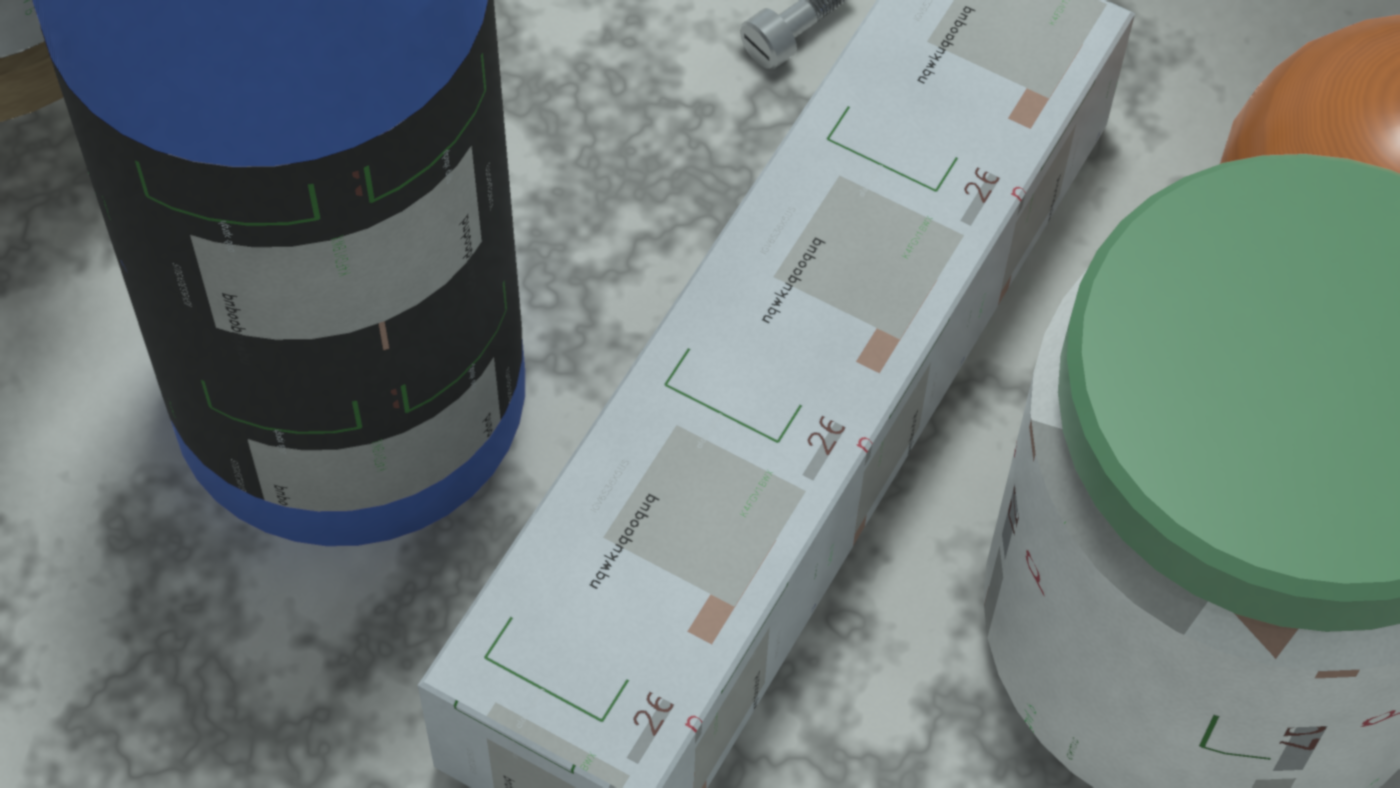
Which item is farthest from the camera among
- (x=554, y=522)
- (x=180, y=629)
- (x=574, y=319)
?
(x=574, y=319)

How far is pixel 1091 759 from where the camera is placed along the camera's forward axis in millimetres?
476

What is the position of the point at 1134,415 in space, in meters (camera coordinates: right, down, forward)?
(0.066, 0.003, 0.415)

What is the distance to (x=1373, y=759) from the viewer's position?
462mm

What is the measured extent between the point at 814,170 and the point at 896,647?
0.291ft

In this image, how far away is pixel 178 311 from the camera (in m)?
0.446

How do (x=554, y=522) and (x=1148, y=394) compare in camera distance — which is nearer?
(x=1148, y=394)

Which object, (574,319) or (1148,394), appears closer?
(1148,394)

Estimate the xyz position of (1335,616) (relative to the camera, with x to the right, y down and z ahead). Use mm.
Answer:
(94, 33, 408)

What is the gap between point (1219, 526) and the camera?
0.407 metres

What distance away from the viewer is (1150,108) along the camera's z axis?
22.10 inches

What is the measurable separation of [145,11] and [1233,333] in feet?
0.557

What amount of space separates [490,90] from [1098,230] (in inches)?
6.44

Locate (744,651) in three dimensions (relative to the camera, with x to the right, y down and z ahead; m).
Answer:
(0.007, 0.043, 0.461)

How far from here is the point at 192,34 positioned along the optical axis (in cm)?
37.6

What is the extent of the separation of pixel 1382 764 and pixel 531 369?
0.175 meters

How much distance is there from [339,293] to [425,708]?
0.252 feet

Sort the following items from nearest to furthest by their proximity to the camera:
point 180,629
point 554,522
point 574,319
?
1. point 554,522
2. point 180,629
3. point 574,319

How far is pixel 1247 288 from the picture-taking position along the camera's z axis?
0.426 meters

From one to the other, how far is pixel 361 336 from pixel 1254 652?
150mm

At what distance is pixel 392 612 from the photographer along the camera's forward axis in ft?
1.658

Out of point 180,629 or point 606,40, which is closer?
point 180,629

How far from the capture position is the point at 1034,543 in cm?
44.7
